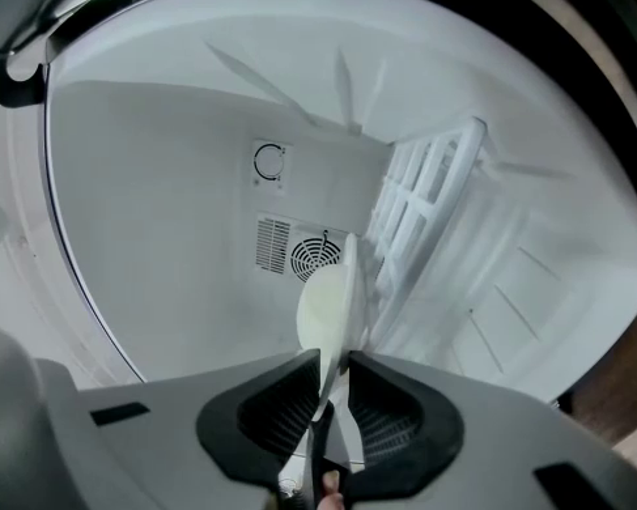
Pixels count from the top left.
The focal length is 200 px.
Please determine whether pixel (x=181, y=339) is closer to the camera than pixel (x=271, y=229).
=> Yes.
what is distance of pixel (x=225, y=334) to the camera
=> 31.7 centimeters or so.
How much more remote from the camera is pixel (x=199, y=171) than pixel (x=428, y=387)?
=> Depth difference is 12.0 centimeters.
How far away does pixel (x=360, y=194) sit from the point where this was shot?
=> Pixel (x=360, y=194) sits about 24.0 centimeters away.
From this vantage point, how far off is pixel (x=502, y=322)?
=> 18.5 centimeters or so.
